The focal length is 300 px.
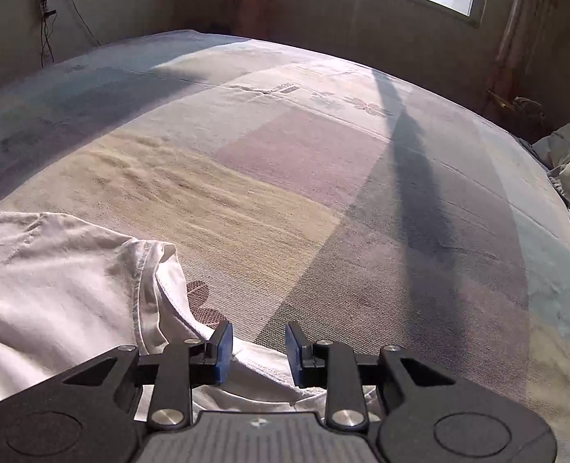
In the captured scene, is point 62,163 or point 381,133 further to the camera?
point 381,133

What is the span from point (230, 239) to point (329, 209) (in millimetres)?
111

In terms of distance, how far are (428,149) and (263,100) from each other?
309mm

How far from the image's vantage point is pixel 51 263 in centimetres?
21.1

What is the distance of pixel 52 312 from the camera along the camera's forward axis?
7.09 inches

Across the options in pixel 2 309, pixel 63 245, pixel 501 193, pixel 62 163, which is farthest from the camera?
pixel 501 193

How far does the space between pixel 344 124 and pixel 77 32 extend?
1.812m

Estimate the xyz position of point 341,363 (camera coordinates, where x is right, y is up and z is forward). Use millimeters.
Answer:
(16, -37, 80)

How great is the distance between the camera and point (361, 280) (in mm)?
250

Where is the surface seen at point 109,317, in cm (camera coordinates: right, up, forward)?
(-12.7, -6.1, 19.0)

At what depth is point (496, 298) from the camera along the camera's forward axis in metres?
0.261

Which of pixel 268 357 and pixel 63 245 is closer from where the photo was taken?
pixel 268 357

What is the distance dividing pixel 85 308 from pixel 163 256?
0.255 ft

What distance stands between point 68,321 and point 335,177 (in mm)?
312

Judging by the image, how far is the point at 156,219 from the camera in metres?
0.272

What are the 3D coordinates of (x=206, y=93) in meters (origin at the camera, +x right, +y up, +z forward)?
(-0.140, 0.259, 0.515)

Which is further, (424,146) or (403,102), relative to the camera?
(403,102)

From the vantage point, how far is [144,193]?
0.294 m

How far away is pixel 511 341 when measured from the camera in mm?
224

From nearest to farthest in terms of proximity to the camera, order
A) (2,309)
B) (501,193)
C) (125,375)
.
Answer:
(125,375), (2,309), (501,193)

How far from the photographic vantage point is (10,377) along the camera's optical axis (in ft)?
0.434

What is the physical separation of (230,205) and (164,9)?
233.0cm

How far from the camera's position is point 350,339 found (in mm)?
208
